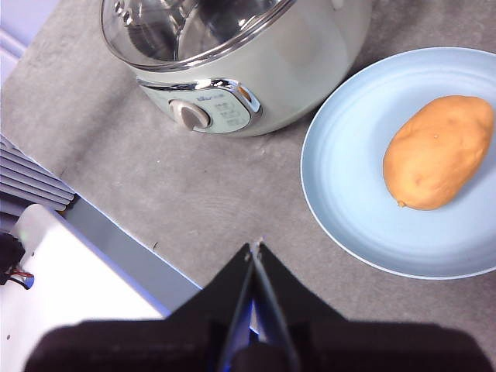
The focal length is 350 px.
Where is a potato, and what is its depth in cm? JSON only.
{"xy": [438, 152], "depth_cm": 24.4}
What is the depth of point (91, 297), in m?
0.407
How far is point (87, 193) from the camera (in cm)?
47.5
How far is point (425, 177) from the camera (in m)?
0.250
